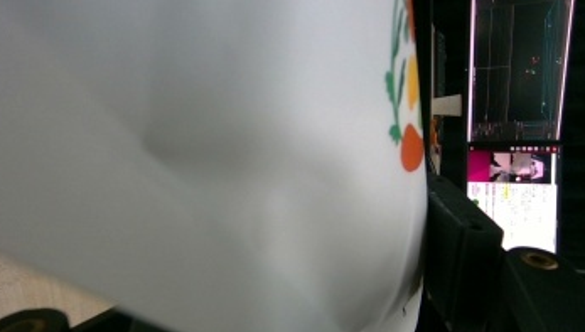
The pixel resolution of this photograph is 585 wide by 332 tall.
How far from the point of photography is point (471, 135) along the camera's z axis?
1.56 metres

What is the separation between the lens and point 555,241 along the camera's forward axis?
1.52m

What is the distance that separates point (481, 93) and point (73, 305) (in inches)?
65.11

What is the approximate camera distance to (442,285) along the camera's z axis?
0.262 feet

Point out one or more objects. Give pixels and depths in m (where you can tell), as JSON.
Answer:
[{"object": "lit screen", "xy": [513, 189], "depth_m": 1.523}, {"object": "pouch", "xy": [201, 142]}]

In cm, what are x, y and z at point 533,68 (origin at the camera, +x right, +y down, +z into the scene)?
(96.7, -39.2, 143.8)

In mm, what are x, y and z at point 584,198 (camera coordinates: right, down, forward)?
(1439, 158, 1743)

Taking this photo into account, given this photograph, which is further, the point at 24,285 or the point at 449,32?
the point at 449,32

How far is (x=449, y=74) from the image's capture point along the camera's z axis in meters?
1.57

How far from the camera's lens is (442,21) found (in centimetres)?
155.7

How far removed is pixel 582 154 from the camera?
5.639 feet

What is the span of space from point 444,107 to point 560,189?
0.63m

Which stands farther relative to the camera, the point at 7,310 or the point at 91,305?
the point at 91,305

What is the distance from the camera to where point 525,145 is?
4.892 ft

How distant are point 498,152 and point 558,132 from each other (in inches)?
9.16

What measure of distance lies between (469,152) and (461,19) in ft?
1.85

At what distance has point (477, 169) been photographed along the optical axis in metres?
1.56

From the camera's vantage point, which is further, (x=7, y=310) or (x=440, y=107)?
(x=440, y=107)
